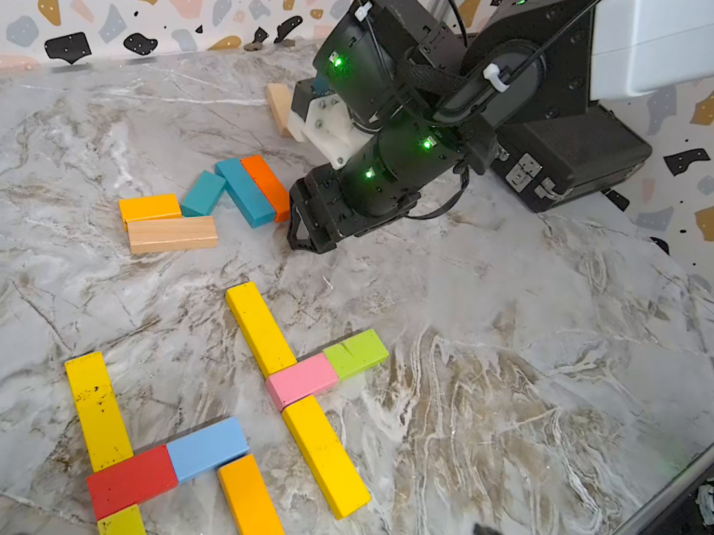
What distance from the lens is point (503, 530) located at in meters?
0.39

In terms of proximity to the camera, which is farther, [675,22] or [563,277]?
[563,277]

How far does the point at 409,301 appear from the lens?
19.44 inches

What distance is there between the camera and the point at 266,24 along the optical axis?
2.330 feet

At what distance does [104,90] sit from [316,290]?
0.37 metres

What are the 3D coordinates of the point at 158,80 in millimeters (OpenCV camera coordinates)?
(-270, -237, 563)

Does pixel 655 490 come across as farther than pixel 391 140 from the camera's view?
Yes

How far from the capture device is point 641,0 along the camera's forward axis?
0.26 metres

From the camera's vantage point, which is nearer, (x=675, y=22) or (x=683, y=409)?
(x=675, y=22)

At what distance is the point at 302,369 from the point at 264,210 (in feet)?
0.59

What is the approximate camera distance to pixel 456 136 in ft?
1.08

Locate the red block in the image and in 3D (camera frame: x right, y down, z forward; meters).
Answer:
(132,480), at (-0.160, 0.144, 0.275)

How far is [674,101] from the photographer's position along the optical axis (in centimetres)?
72.7

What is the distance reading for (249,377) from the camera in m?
0.37

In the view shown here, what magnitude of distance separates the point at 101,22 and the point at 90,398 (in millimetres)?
494

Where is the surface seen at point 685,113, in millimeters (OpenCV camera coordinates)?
(417, -186, 723)

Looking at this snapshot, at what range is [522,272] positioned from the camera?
587 mm

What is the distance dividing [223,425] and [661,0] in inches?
13.56
